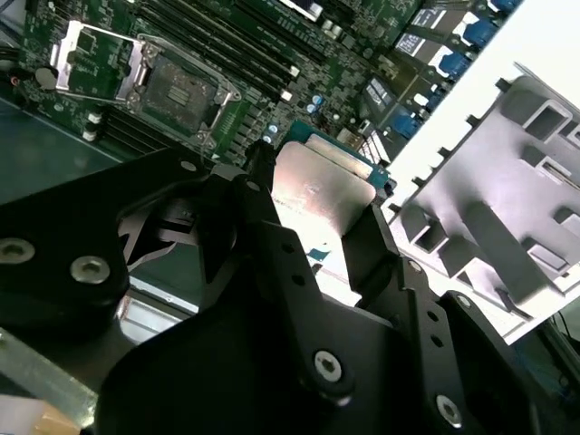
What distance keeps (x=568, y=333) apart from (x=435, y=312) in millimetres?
1787

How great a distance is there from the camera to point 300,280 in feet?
0.269

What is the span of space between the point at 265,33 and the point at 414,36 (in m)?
0.127

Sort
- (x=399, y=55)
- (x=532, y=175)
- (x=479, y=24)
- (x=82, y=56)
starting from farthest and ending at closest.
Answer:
(x=532, y=175), (x=82, y=56), (x=399, y=55), (x=479, y=24)

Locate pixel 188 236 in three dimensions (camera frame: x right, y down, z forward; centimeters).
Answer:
(-3.0, 0.6, 10.9)

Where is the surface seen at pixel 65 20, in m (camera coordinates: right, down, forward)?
(-0.195, -0.170, 0.310)

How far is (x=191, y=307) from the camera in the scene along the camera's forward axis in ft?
0.884

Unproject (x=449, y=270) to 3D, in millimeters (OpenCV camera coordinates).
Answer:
(181, 63, 405)

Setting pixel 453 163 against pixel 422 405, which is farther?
pixel 453 163

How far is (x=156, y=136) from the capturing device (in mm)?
359

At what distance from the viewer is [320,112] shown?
33.7 centimetres

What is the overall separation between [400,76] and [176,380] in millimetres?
240

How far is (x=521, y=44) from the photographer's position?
169 millimetres

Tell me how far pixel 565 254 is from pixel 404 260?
0.409 meters

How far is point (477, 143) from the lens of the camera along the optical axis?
14.11 inches

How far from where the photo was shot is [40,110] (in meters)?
0.354

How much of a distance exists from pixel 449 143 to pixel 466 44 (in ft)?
0.585

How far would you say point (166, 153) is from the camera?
10.8cm

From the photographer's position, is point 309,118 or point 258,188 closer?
point 258,188

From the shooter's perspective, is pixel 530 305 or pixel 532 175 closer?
pixel 530 305

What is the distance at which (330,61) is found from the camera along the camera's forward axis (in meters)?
0.316

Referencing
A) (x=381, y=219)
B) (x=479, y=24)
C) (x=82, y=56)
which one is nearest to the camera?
(x=381, y=219)

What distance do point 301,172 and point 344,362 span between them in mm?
90
